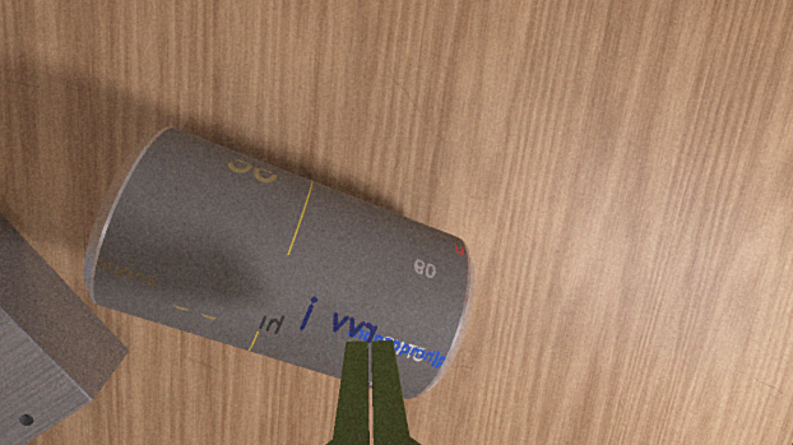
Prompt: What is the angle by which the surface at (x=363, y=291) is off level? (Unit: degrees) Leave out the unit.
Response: 22

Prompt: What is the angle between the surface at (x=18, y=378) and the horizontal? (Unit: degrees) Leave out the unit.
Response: 0

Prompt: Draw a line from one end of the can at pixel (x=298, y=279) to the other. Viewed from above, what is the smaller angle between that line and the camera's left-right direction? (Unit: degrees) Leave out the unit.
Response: 23

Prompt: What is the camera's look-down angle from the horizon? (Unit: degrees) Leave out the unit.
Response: 73

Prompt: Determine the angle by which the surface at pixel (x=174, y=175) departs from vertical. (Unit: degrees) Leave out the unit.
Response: 43

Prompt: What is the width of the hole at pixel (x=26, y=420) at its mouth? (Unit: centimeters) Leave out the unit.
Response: 0.5

